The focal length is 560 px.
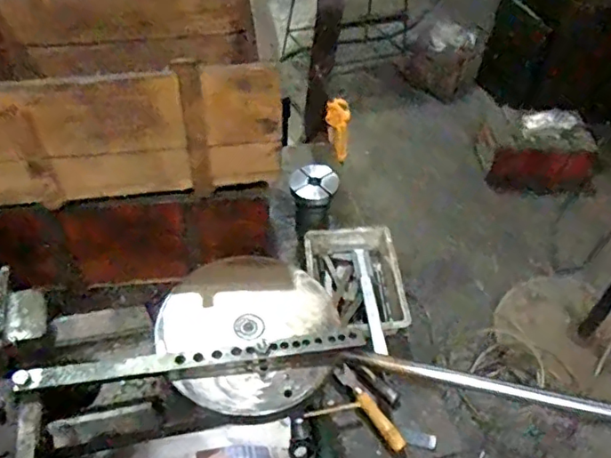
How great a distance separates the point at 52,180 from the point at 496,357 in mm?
1330

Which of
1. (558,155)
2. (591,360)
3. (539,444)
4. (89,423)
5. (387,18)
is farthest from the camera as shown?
(387,18)

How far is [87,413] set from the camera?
1.736 feet

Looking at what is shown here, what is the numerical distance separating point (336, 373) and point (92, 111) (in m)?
0.415

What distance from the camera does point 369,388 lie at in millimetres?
696

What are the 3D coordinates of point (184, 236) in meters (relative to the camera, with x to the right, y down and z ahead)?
(-0.159, 0.010, 0.738)

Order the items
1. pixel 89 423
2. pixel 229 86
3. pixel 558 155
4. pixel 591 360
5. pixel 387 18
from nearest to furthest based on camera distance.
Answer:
pixel 89 423 → pixel 229 86 → pixel 591 360 → pixel 558 155 → pixel 387 18

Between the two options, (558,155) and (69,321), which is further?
(558,155)

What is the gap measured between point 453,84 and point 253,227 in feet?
6.268

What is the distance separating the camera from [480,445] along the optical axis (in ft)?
4.691

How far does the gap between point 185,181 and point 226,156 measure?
64 mm

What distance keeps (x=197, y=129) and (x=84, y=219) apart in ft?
0.679

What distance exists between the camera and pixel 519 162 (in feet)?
6.941

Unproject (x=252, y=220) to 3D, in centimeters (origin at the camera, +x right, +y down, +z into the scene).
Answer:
(-7.1, -1.0, 74.2)

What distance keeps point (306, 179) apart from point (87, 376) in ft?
1.409

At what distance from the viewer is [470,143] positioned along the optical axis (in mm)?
2228

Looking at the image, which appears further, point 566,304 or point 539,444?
point 566,304

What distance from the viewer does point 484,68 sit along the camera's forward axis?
7.965 feet

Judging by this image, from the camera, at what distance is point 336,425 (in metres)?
0.658

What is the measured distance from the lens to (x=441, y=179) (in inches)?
82.96

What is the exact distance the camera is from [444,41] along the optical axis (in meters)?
2.568

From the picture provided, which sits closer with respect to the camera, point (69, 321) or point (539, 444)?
point (69, 321)

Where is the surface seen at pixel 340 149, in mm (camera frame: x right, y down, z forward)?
(65, -149, 1068)
